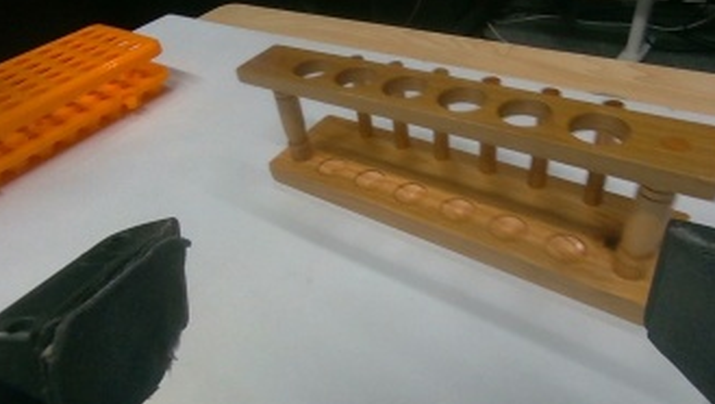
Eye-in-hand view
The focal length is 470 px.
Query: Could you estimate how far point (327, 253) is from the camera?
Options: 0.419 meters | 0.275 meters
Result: 0.275 meters
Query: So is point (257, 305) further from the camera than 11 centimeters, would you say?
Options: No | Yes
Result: Yes
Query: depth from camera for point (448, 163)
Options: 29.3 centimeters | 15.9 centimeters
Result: 29.3 centimeters
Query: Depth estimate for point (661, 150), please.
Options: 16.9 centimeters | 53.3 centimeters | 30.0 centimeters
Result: 16.9 centimeters
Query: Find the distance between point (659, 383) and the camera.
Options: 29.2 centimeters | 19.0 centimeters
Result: 19.0 centimeters
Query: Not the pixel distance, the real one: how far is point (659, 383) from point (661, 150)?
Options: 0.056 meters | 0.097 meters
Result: 0.097 meters
